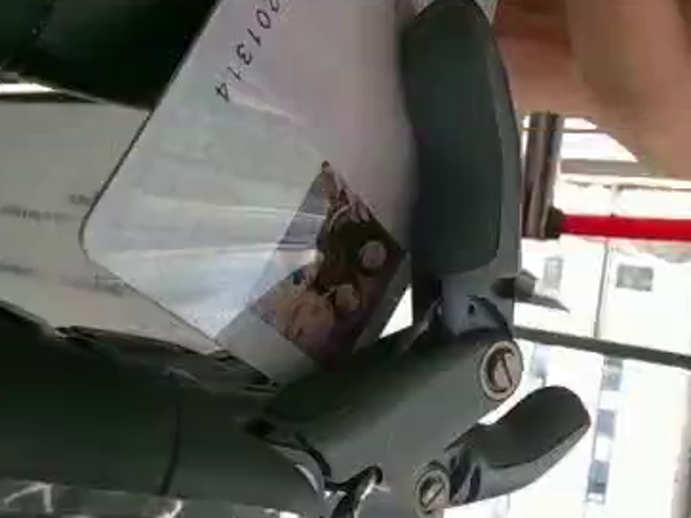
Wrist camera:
I want to know how far point 604,368 is from the camera. I need it in centimeters. No need to be exact. Don't use digits.
Three hundred sixty-eight centimetres
I want to know how far point 686,353 is from the camera. I need it in centimeters. No need to be exact. Don't use digits.
Three hundred forty-six centimetres
I want to know how far point 665,397 is from the camera. I need it in centimeters. No need to be exact. Don't use digits.
Three hundred forty-nine centimetres
I want to know how far point 535,185 is from the camera. I need it in centimeters. No need to be exact. Don't use digits.
One hundred fifty-seven centimetres
I want to know how far point 92,120 is from the camera. I need it in centimeters. No need to be exact. Don't use digits.
Four hundred thirty-six centimetres
I want to know how far point 632,406 is from the camera. I need it in centimeters. No need to be exact. Don't use digits.
Three hundred fifty-seven centimetres
